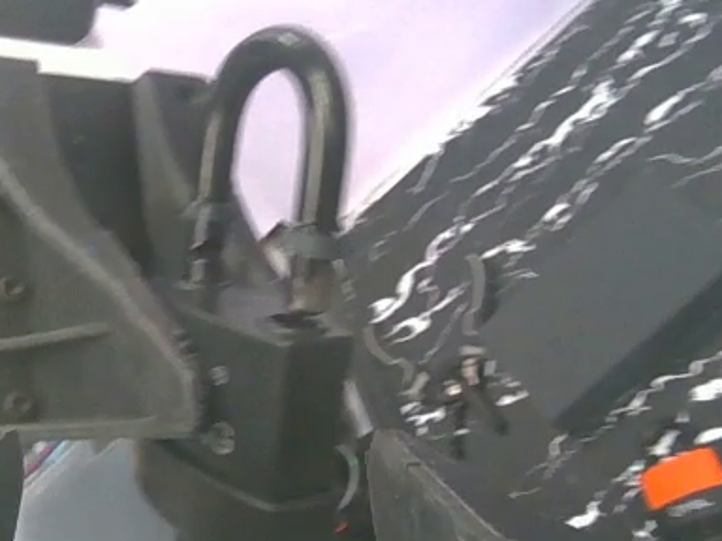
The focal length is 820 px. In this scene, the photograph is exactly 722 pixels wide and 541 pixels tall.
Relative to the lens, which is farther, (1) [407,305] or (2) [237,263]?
(1) [407,305]

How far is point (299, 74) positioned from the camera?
15.3 centimetres

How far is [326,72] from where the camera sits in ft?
0.493

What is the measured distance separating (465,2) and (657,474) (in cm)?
46.8

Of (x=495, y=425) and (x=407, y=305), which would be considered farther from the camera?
(x=407, y=305)

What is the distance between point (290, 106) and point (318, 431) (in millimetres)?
678

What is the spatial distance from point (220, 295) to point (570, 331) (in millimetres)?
445

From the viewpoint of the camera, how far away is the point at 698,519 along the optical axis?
471mm

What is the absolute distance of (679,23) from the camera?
0.684 m

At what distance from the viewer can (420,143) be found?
81.3cm

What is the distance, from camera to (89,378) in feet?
0.581

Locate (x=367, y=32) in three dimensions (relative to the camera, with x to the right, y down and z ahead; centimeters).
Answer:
(0.1, -21.5, 77.7)

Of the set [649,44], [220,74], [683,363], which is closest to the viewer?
[220,74]

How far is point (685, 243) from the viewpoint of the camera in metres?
0.558

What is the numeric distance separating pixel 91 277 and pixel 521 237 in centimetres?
53.7

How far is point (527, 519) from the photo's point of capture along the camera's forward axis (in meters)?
0.100

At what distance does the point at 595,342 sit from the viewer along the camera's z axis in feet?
1.845

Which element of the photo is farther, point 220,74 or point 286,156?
point 286,156

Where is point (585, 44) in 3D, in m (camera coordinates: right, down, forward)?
(0.179, -0.185, 0.736)

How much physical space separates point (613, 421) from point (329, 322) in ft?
1.455

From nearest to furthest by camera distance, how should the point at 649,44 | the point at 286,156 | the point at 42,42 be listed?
1. the point at 42,42
2. the point at 649,44
3. the point at 286,156

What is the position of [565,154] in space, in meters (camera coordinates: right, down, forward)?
(0.155, -0.089, 0.690)

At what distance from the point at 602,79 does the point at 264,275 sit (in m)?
0.585
